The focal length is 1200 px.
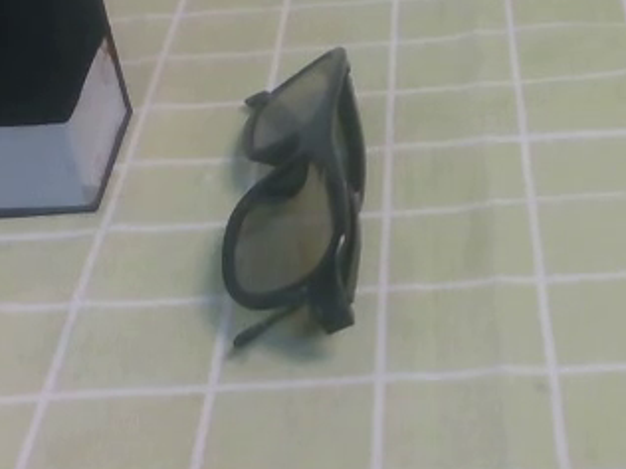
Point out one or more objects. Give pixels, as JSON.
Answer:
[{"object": "glasses", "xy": [290, 218]}]

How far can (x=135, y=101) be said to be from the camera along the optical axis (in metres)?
0.476

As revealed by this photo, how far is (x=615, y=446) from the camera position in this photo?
0.295m

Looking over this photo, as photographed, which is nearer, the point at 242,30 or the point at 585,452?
the point at 585,452

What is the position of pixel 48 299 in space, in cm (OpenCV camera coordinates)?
(-8.3, 2.1, 38.3)

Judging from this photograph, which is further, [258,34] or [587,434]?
[258,34]

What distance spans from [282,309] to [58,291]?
0.075 metres

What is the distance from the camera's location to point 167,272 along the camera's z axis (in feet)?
1.265

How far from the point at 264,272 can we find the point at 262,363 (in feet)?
0.133

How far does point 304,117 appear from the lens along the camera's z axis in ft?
1.381

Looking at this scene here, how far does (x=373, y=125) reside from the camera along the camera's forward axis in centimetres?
43.6

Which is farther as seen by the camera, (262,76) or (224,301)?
(262,76)

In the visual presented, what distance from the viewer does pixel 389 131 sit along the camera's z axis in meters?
0.430

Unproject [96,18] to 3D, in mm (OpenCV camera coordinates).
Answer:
(-78, -78, 448)

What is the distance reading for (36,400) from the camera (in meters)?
0.347

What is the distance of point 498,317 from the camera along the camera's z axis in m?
0.341

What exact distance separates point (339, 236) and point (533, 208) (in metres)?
0.064
